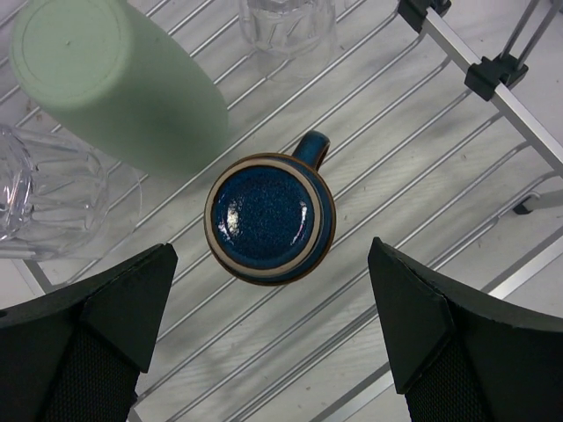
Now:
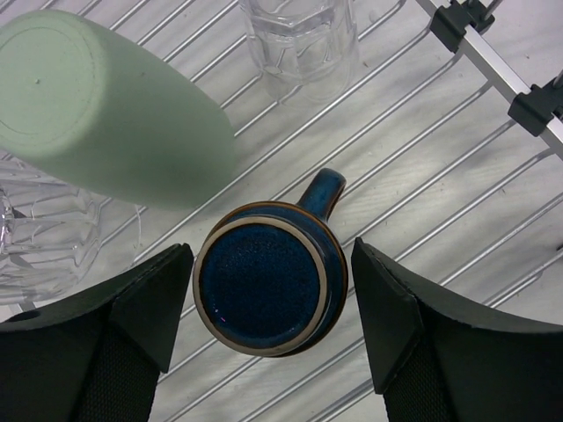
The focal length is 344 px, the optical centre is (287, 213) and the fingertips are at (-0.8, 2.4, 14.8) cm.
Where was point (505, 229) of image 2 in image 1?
[463, 186]
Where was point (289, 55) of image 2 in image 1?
[279, 31]
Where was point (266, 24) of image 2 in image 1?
[258, 0]
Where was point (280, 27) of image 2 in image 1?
[270, 4]
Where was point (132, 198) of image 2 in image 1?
[138, 162]
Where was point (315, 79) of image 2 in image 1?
[301, 54]
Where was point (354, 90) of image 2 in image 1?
[330, 69]
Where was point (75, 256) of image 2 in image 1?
[85, 218]
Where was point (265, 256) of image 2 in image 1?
[267, 193]
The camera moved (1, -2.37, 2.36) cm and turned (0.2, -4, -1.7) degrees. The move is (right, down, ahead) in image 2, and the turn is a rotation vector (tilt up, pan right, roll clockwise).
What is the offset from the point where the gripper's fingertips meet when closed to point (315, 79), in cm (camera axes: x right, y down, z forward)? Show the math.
Same point in image 1: (301, 54)
Lens distortion: small
With the camera's turn undone = (301, 54) rotated by (-0.2, 4, 1.7) degrees = (330, 55)
Parallax in y = 55 - 79 = -24 px
Pixels from centre = 55 - 213 = -158 px
Depth = (focal length * move down - pixels from centre * move ahead) / parallax = (344 * (-2.37) - (-158) * 2.36) / (-24) = (-815.28 - (-372.88)) / (-24) = -442.4 / (-24) = 18.4 cm
Right of the camera = (x - centre x) * depth / focal length = (315 - 287) * 18.4 / 344 = 1.5 cm
Down from the camera = (y - centre y) * depth / focal length = (79 - 213) * 18.4 / 344 = -7.2 cm
Offset = (right, down, depth) - fingertips = (1.5, -7.2, 18.4) - (-0.8, 2.4, 14.8) = (2.3, -9.6, 3.6) cm
Between the fingers? no
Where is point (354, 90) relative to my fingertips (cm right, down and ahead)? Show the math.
Same point in image 1: (330, 69)
Lens distortion: small
With the camera's turn undone = (330, 69) rotated by (-0.2, 4, 1.7) degrees = (359, 70)
Parallax in y = 70 - 90 = -20 px
Pixels from centre = 70 - 213 = -143 px
Depth = (focal length * move down - pixels from centre * move ahead) / parallax = (344 * (-2.37) - (-143) * 2.36) / (-20) = (-815.28 - (-337.48)) / (-20) = -477.8 / (-20) = 23.9 cm
Right of the camera = (x - centre x) * depth / focal length = (354 - 287) * 23.9 / 344 = 4.7 cm
Down from the camera = (y - centre y) * depth / focal length = (90 - 213) * 23.9 / 344 = -8.5 cm
Offset = (right, down, depth) - fingertips = (4.7, -8.5, 23.9) - (-0.8, 2.4, 14.8) = (5.5, -10.9, 9.1) cm
Between the fingers? no
